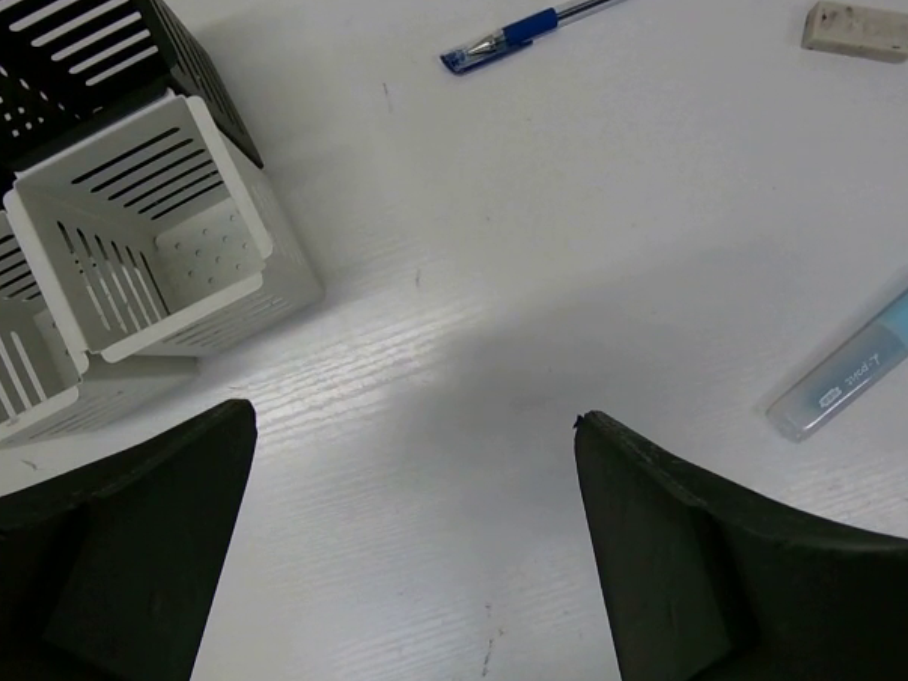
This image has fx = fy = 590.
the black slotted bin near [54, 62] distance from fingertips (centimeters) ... 27.4
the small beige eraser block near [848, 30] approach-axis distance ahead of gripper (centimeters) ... 24.3
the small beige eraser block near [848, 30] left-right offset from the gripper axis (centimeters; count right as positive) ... 21.9
